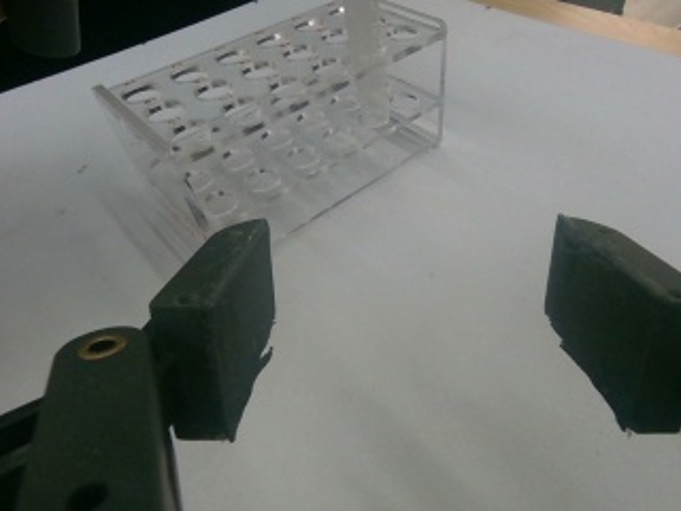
Input: Depth to the spot at <469, 363>, please. Give it in millimetres.
Output: 182 mm or so.
Input: How far does the camera sit from the spot at <399, 169> in millimetres?
Output: That's 269 mm.
Input: Give me the depth of the spot at <547, 47>. Give it in millimetres.
Output: It's about 352 mm away.
Input: I'd like to know the distance between the spot at <126, 360> and the spot at <469, 363>. Give it in millimetres.
Output: That's roughly 144 mm.
